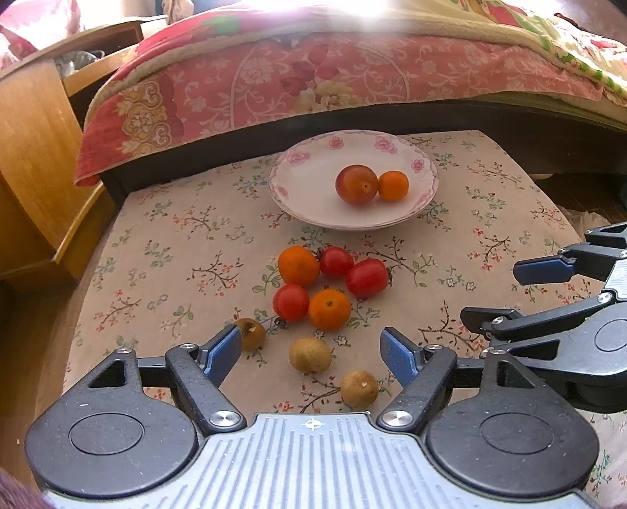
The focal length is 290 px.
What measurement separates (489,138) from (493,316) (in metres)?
0.372

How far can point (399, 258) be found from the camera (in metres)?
0.266

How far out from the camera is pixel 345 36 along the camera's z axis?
30.7cm

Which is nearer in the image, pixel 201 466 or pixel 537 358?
pixel 201 466

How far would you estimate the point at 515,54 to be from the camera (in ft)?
0.998

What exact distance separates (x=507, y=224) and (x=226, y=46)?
0.414 meters

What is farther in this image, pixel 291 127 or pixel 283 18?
pixel 291 127

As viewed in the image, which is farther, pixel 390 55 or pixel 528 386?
pixel 390 55

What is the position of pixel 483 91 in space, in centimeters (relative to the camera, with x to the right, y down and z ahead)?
(27.5, -27.9, 35.0)

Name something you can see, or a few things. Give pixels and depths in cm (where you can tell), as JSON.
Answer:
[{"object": "floral-clothed stool", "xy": [156, 242], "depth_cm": 31.6}, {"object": "dark red plum", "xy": [356, 185], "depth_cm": 28.0}, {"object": "red floral quilt", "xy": [313, 78], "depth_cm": 33.8}, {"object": "small orange", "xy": [392, 186], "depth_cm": 28.7}, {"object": "white floral plate", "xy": [297, 172], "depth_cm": 34.2}, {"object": "wooden nightstand", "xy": [35, 156]}]

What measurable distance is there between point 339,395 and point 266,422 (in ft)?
0.493

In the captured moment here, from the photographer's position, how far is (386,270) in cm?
23.9

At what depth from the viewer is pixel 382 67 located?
0.332m

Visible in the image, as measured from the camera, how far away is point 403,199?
0.978ft

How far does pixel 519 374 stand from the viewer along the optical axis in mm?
71

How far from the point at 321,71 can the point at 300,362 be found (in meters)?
0.356

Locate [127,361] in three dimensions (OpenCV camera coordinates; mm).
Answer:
(-62, 32, 80)

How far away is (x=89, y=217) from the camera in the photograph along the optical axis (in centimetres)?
70.6
